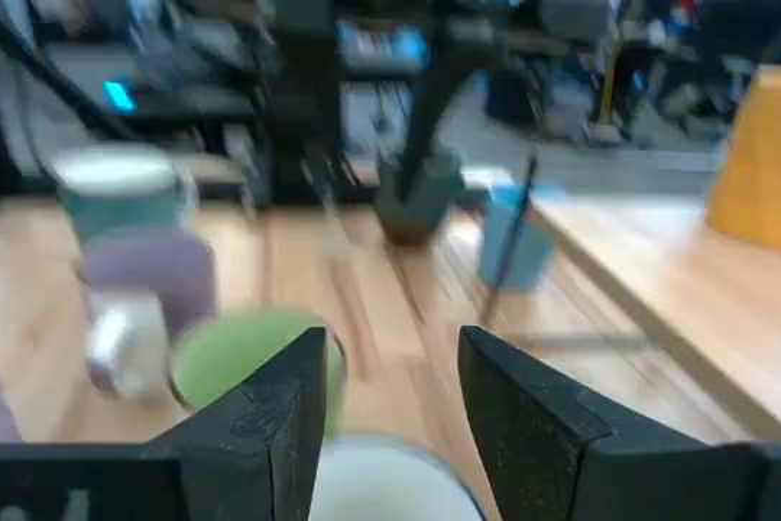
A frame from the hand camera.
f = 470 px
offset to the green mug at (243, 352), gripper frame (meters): 0.074 to the left, 0.087 down, 0.139 forward
